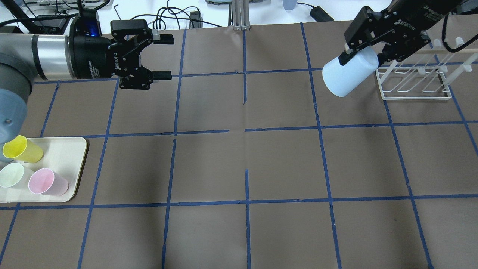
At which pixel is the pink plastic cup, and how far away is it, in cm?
(43, 181), 80.6 cm
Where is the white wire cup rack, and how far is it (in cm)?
(406, 83), 90.9 cm
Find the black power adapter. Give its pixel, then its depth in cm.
(317, 13), 115.6 cm
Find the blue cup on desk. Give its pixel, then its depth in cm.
(288, 5), 117.7 cm
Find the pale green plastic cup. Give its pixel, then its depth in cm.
(11, 173), 81.2 cm
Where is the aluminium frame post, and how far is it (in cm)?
(240, 8), 97.1 cm
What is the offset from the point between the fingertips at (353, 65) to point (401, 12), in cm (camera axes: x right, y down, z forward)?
1.6, -4.6, -12.2
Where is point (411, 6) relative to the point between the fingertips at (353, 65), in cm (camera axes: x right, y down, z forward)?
2.3, -4.9, -13.5
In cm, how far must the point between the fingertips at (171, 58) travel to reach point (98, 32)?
14.7
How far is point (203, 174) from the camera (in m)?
0.828
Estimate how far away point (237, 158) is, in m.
0.842
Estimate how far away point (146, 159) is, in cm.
86.3
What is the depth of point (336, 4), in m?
1.209
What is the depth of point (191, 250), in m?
0.739
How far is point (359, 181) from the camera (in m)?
0.794
